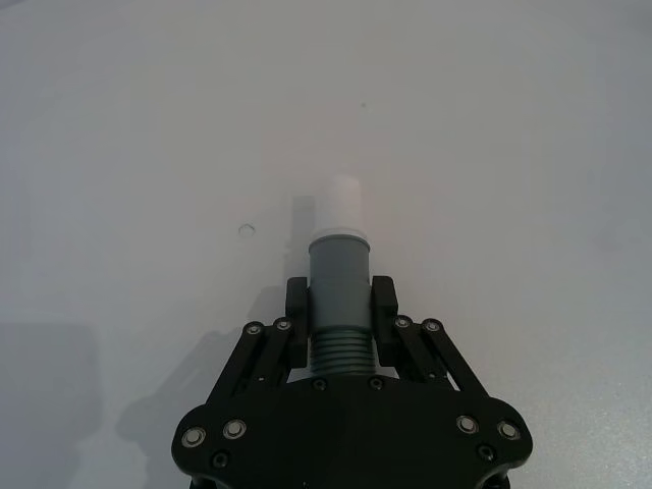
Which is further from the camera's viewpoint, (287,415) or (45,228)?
(45,228)

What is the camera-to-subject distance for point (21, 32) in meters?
0.24

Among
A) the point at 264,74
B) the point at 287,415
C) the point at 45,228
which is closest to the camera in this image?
the point at 287,415

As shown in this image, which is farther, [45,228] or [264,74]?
[264,74]

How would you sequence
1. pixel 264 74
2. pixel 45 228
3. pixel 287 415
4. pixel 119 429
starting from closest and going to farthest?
pixel 287 415 < pixel 119 429 < pixel 45 228 < pixel 264 74

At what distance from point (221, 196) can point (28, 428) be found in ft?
0.39

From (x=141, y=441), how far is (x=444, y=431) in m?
0.11

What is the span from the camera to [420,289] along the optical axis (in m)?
0.17

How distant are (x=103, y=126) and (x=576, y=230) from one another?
24.4 centimetres

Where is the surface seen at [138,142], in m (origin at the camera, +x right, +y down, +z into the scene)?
(-0.097, -0.054, 0.207)

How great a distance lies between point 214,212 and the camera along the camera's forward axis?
19.0 cm

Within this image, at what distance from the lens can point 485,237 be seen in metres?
0.19

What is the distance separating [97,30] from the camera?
0.24 m

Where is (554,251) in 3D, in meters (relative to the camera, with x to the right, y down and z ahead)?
(0.106, 0.003, 0.184)

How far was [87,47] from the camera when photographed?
0.23 metres

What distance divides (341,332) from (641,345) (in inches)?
5.04

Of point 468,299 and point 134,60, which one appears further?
point 134,60

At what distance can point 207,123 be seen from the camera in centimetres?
21.3

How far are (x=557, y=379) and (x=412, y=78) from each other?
170mm

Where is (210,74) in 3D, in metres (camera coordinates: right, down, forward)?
(-0.066, -0.098, 0.228)

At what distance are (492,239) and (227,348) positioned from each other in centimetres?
12.8

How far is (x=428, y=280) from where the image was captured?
6.99 inches

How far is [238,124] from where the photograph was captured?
21.3 cm
